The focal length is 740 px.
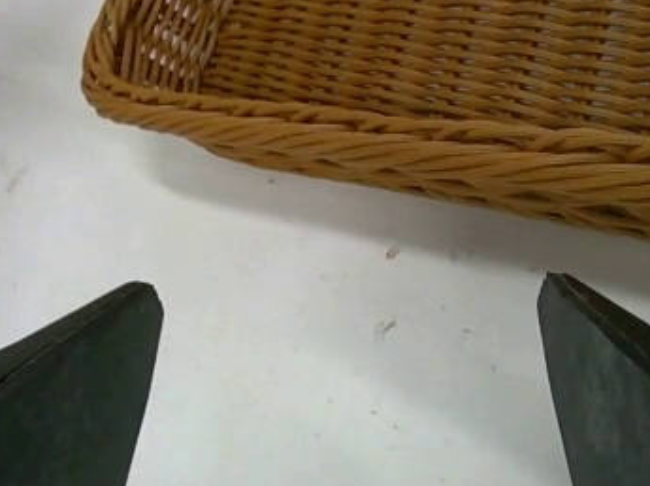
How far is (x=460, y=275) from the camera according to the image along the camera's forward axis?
0.826 feet

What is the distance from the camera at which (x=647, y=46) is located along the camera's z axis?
0.229 m

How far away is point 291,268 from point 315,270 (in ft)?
0.040

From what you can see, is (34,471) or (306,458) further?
(306,458)

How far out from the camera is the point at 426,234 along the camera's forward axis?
0.868 ft

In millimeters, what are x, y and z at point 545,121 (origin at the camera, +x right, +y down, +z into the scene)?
(74, -41, 243)

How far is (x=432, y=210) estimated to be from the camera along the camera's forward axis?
266 mm

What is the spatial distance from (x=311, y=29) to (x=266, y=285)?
0.111 metres

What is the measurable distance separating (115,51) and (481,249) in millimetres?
169

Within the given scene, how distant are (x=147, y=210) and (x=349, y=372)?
13.9 cm

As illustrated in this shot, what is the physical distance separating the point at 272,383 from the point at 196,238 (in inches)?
3.13

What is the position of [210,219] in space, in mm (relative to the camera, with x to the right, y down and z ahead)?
(-50, -11, 327)

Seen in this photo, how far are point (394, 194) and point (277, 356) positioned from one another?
0.247 ft

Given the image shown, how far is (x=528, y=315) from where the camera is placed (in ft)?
0.770

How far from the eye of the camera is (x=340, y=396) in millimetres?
264

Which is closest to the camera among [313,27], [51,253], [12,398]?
[12,398]

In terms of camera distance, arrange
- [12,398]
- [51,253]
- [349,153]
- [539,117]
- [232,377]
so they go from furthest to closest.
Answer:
[51,253], [232,377], [539,117], [349,153], [12,398]

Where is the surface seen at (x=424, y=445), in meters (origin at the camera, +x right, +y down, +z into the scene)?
(0.032, 0.065, 0.242)

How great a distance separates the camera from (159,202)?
0.348m

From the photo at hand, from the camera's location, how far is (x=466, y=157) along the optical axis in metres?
0.192

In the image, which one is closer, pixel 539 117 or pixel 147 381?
pixel 147 381

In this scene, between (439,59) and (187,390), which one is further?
(187,390)

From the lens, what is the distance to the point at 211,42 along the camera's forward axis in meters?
0.339
